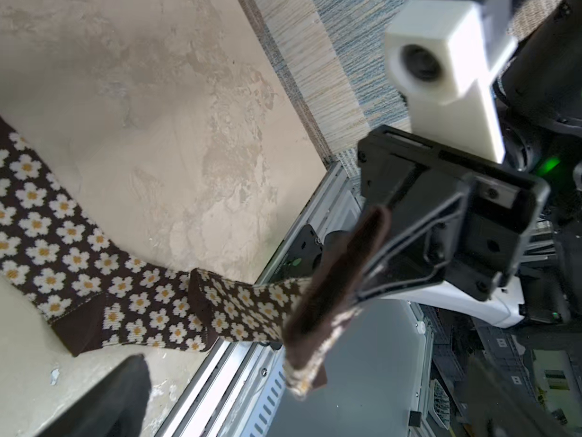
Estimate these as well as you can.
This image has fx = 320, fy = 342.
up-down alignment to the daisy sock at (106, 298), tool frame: down by 12.9 cm
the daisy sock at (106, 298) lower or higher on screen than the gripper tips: higher
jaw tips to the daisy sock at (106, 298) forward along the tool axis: 16.4 cm
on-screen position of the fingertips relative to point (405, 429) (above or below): above
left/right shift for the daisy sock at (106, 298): left by 19.9 cm
